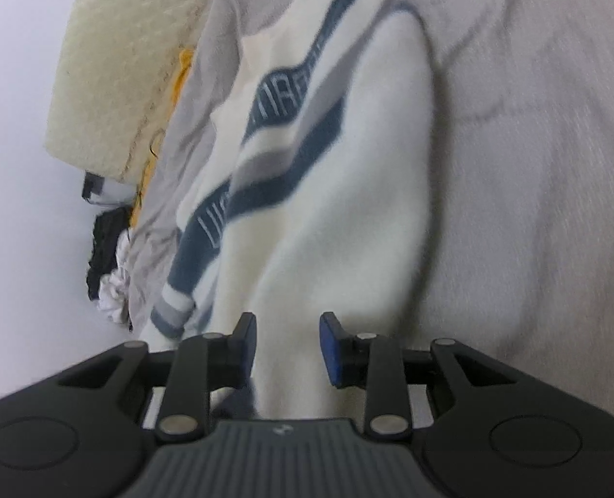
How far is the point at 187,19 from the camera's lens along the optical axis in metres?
0.82

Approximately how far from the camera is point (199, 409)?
0.06 meters

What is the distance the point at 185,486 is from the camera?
4.3cm

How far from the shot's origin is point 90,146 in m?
1.11

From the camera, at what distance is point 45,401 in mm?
53

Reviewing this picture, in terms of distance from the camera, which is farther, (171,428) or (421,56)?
(421,56)

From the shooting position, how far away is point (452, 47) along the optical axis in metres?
0.18

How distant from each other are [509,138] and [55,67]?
52.77 inches

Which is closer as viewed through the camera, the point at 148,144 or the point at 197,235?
the point at 197,235

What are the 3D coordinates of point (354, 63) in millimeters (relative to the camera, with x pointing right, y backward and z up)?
(41, -269, 154)

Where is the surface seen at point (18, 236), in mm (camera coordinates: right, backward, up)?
(-1356, -1297, 51)

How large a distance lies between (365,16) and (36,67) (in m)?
1.24

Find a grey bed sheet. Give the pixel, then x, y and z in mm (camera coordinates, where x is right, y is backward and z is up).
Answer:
(545, 178), at (113, -140, 32)

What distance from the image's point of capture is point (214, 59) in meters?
0.63

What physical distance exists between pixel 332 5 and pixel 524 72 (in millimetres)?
274

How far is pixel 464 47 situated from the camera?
180 millimetres

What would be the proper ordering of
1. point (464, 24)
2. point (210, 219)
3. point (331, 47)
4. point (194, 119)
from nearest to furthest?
point (464, 24), point (331, 47), point (210, 219), point (194, 119)

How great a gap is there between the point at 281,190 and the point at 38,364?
147.0 centimetres
